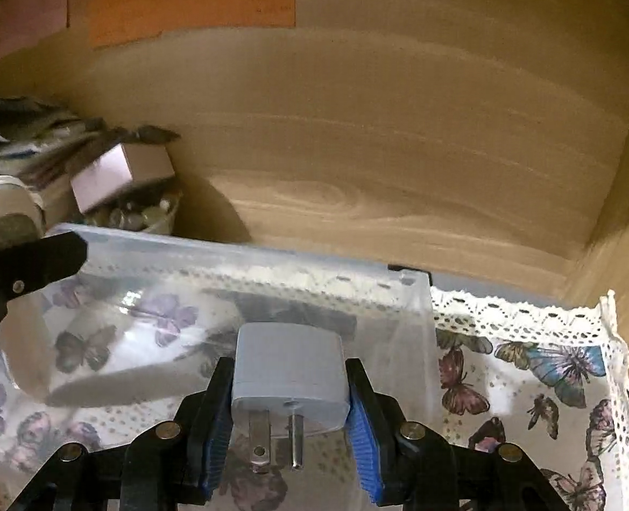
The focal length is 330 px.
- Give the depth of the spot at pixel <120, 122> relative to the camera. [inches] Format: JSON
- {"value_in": 10.9}
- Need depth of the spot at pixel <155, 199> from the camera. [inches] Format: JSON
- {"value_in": 10.7}
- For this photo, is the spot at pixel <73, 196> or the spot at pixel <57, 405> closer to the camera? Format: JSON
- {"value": "spot at pixel <57, 405>"}
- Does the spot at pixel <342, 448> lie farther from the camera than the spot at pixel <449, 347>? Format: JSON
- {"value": false}
